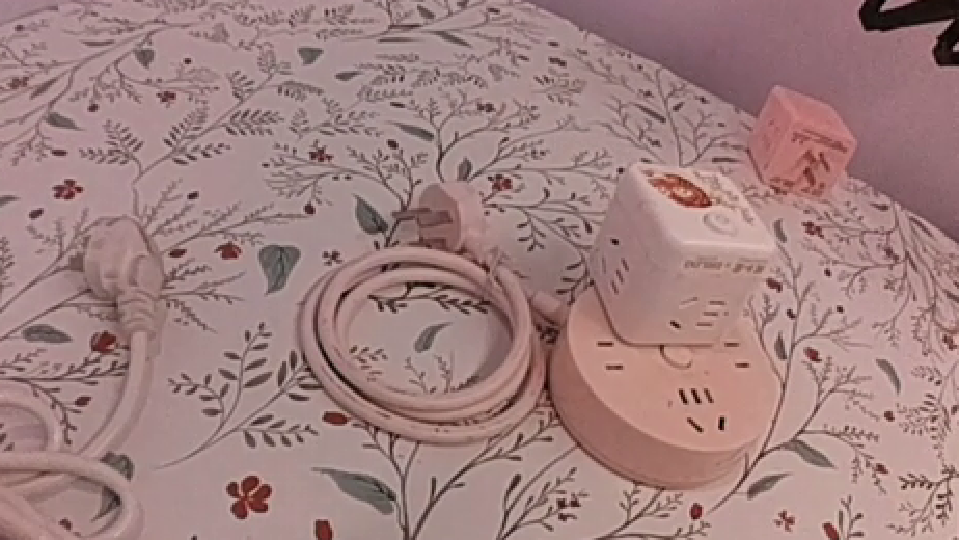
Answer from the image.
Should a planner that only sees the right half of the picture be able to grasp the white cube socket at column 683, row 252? yes
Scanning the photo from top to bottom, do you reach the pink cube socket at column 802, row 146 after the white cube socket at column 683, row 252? no
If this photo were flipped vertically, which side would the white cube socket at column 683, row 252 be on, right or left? right
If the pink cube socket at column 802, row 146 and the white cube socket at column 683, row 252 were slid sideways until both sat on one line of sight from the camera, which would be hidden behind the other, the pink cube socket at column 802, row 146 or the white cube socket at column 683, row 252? the pink cube socket
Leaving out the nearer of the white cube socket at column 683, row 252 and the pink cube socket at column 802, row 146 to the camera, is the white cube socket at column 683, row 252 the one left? no
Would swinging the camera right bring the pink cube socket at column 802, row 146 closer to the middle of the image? yes
